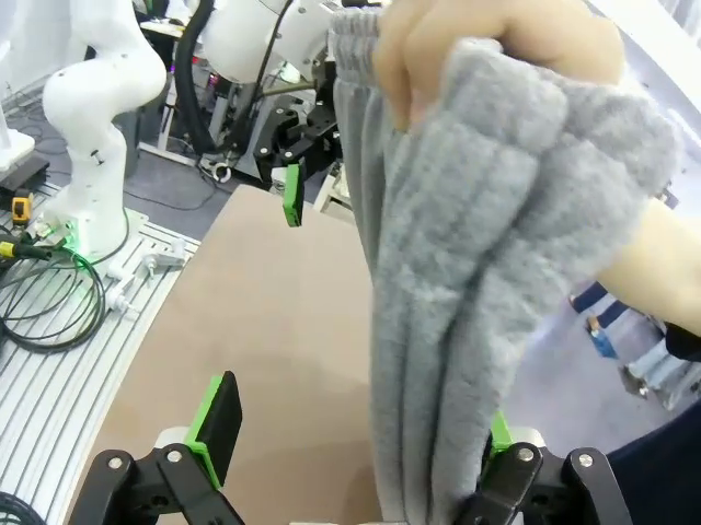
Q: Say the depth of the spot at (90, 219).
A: 63.6 cm
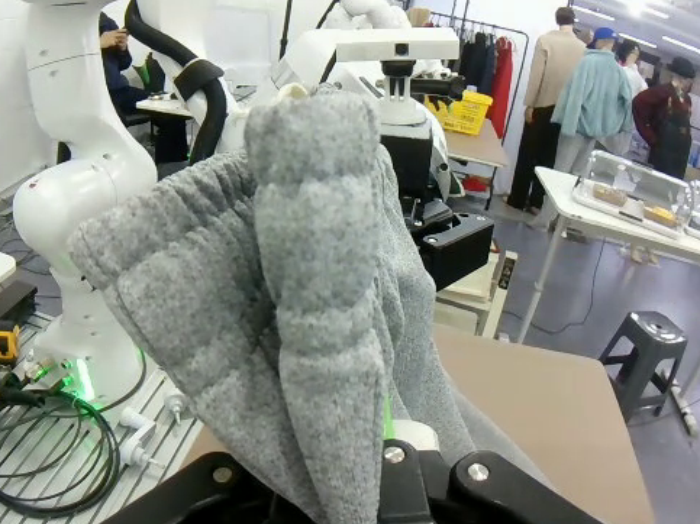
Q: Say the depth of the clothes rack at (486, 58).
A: 384.2 cm
